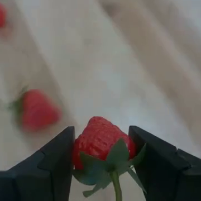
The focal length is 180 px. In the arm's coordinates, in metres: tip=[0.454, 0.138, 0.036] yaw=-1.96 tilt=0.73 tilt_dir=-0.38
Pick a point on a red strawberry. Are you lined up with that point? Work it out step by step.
Red strawberry: pixel (97, 141)
Spot straight below the gripper: (102, 132)
Gap right in the image ≈ -0.004 m
Gap up in the image ≈ -0.009 m
Image right, in the arm's axes = (cos(yaw), sin(yaw)) = (cos(-1.96), sin(-1.96)) = (-0.379, -0.925)
Image up, in the arm's axes = (-sin(yaw), cos(yaw)) = (0.925, -0.379)
Move = gap right × image right + gap up × image up = -0.004 × (-0.379, -0.925) + (-0.009) × (0.925, -0.379) = (-0.007, 0.007) m
New position = tip + move = (0.454, 0.138) + (-0.007, 0.007) = (0.447, 0.145) m
Length of the move = √((-0.007)² + 0.007²) = 0.010 m
Lined up (within 0.02 m)? 0.010 < 0.02, so yes
